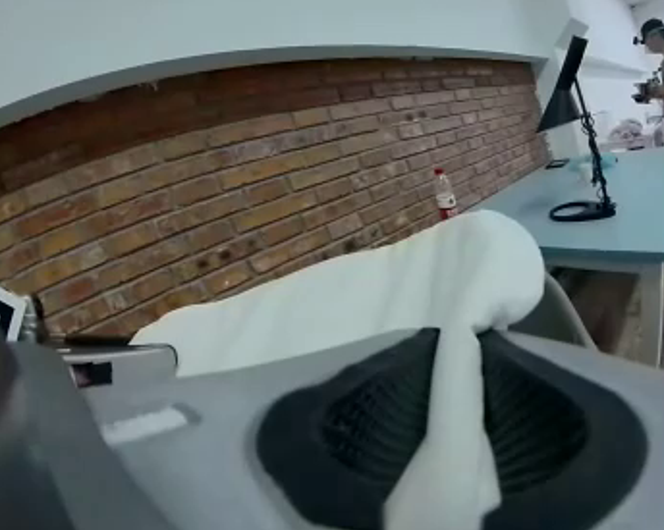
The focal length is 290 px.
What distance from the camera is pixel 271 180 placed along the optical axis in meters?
0.82

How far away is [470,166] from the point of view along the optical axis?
1093mm

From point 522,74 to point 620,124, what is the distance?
91.9 cm

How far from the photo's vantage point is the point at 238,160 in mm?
774

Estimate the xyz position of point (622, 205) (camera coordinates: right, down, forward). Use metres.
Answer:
(0.806, -0.126, 0.540)

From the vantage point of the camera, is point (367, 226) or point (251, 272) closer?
point (251, 272)

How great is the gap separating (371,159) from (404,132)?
0.18 meters

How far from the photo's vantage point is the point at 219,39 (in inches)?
22.85

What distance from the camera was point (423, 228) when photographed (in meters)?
1.04

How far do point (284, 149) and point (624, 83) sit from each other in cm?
439.5

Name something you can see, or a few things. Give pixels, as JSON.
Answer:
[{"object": "cushion", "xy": [441, 453]}]

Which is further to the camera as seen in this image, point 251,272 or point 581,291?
point 581,291

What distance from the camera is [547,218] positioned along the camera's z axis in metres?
0.71

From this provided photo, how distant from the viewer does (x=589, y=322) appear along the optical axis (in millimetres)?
1091

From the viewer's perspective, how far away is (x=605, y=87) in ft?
5.45

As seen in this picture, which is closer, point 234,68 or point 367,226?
point 234,68

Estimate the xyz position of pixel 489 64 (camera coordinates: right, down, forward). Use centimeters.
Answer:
(71.6, -98.7, 105.9)

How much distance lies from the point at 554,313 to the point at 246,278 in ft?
2.44
